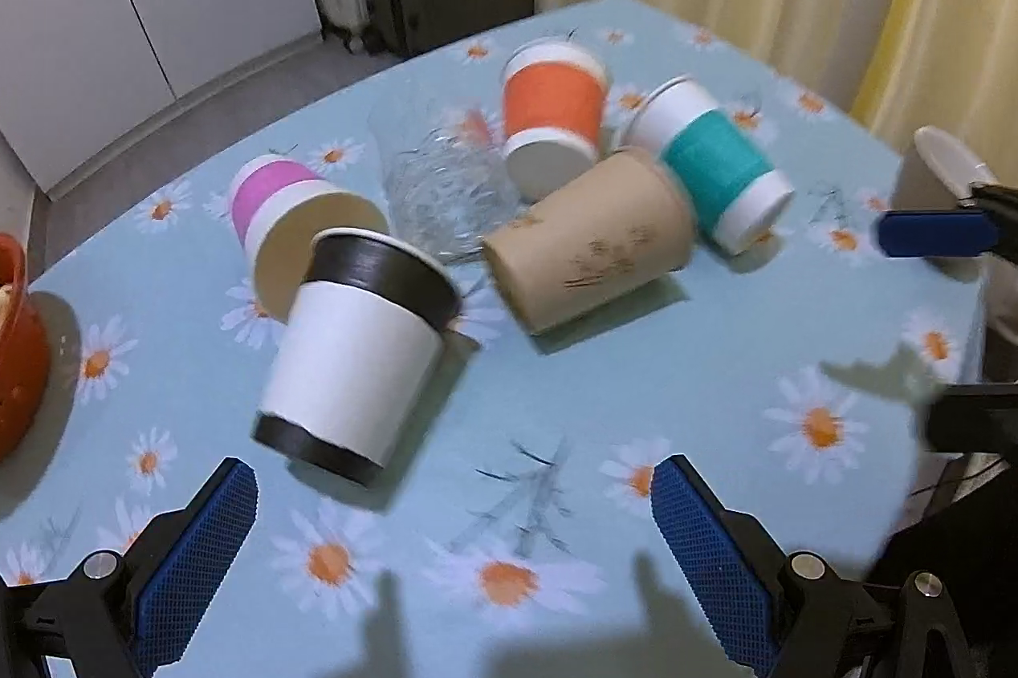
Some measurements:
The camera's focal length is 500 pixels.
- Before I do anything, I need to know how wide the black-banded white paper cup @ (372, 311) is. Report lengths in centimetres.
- about 6.2 centimetres
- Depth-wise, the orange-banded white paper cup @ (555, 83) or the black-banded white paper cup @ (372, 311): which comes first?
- the black-banded white paper cup
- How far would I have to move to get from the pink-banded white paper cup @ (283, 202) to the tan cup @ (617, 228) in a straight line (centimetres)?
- about 15.0 centimetres
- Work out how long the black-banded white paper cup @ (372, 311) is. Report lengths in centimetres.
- about 9.1 centimetres
